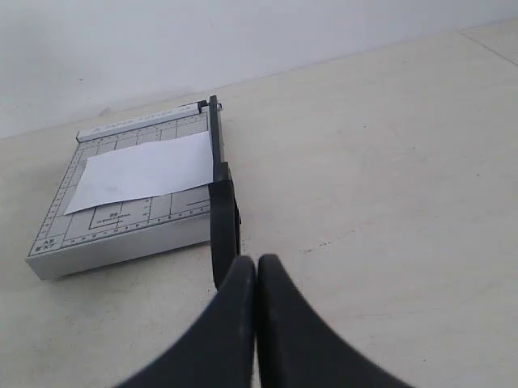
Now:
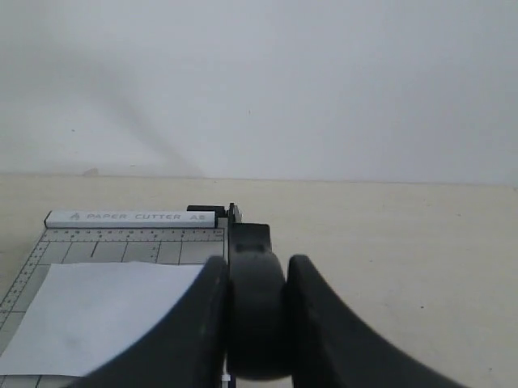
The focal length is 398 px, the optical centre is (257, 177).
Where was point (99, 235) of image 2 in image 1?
[117, 137]
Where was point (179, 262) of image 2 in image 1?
[176, 136]
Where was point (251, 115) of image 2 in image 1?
[214, 27]
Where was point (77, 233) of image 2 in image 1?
[101, 140]
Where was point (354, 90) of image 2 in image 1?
out of view
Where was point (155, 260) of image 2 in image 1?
[159, 139]
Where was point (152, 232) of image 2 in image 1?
[154, 127]
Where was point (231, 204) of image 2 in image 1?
[212, 96]
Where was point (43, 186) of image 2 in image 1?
[72, 129]
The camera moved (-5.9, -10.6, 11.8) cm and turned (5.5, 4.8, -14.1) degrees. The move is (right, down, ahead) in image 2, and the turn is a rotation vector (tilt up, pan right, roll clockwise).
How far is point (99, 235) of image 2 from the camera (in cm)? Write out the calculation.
Same point in image 1: (117, 137)
Lens distortion: small
With the camera's turn undone = (117, 137) rotated by (-5.5, -4.8, 14.1) degrees = (90, 137)
Shift in y = 137 - 235 = -98 px
Pixels from centre = 137 - 177 = -40 px
Depth = (focal length × move down - pixels from centre × move ahead) / shift = (398 × (-10.6) - (-40) × 11.8) / (-98) = (-4218.8 - (-472)) / (-98) = -3746.8 / (-98) = 38.2 cm
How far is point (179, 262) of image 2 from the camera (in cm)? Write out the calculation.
Same point in image 1: (176, 136)
Lens distortion: small
With the camera's turn undone = (176, 136) rotated by (-5.5, -4.8, 14.1) degrees = (150, 151)
Shift in y = 151 - 262 = -111 px
Pixels from centre = 151 - 177 = -26 px
Depth = (focal length × move down - pixels from centre × move ahead) / shift = (398 × (-10.6) - (-26) × 11.8) / (-111) = (-4218.8 - (-306.8)) / (-111) = -3912 / (-111) = 35.2 cm
